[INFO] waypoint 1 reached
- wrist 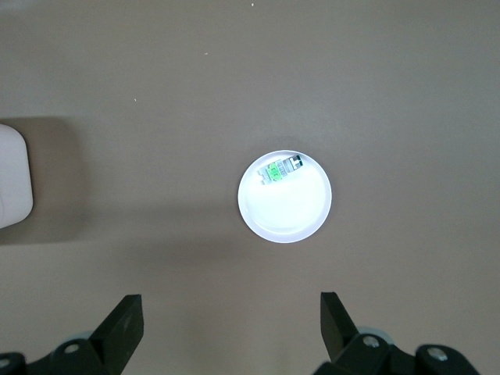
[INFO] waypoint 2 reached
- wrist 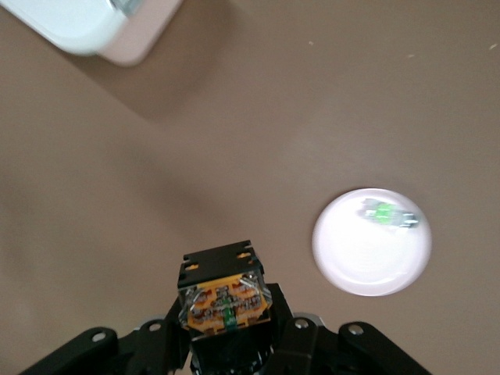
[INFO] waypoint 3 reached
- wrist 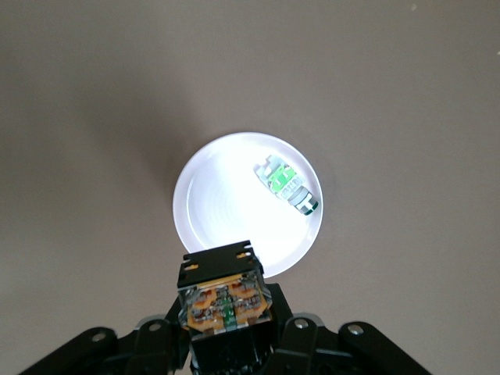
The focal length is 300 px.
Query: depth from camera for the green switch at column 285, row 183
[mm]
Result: 357
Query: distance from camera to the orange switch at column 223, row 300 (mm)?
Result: 121
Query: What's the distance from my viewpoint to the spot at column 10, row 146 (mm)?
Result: 360
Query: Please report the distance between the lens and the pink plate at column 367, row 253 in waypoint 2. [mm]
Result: 524
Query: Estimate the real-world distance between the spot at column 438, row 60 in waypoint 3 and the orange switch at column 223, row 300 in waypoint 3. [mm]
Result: 413
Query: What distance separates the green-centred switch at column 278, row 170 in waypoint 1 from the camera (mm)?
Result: 579
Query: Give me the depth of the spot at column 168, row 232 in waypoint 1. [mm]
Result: 624
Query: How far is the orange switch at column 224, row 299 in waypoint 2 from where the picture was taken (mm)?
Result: 121
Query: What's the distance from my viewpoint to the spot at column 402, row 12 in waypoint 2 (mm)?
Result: 499
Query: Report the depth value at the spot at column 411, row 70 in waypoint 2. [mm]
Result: 503
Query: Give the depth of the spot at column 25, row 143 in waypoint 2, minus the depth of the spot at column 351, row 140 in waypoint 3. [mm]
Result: 180
